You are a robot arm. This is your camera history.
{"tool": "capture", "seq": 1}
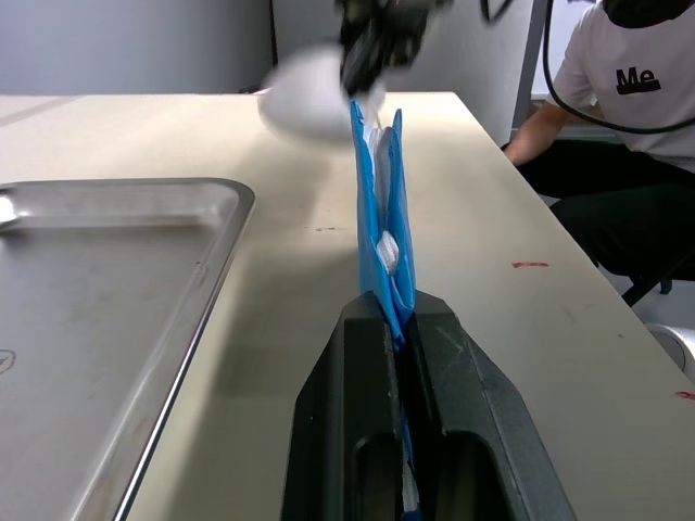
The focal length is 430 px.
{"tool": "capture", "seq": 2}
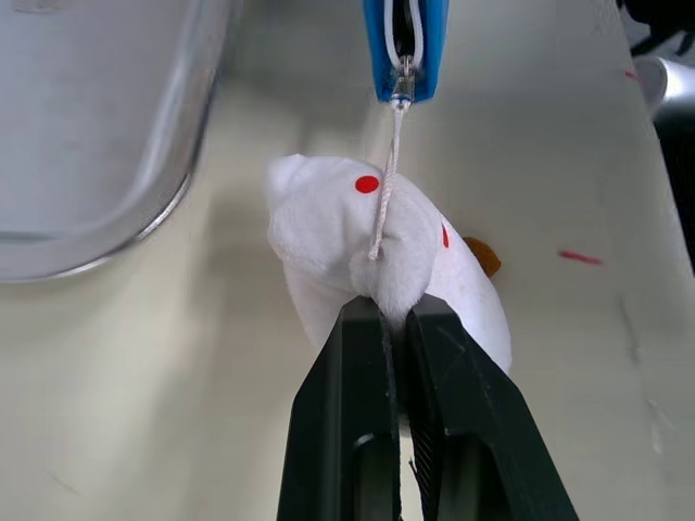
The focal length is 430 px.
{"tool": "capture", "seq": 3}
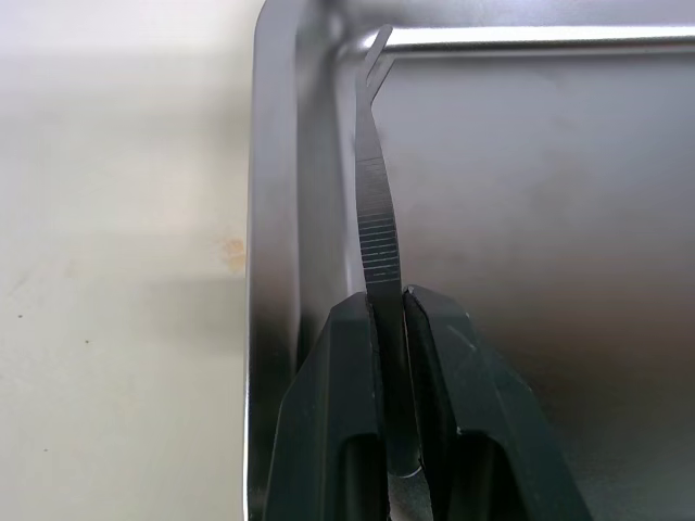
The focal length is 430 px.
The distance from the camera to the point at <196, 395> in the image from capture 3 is 12 cm.
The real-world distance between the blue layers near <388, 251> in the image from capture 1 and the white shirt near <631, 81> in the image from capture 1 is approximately 101 cm.
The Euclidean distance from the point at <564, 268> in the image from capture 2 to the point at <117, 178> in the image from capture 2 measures 18 cm.
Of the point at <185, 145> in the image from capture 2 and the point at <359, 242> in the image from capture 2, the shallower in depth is the point at <359, 242> in the image from capture 2.
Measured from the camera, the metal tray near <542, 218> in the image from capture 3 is 14 cm away.
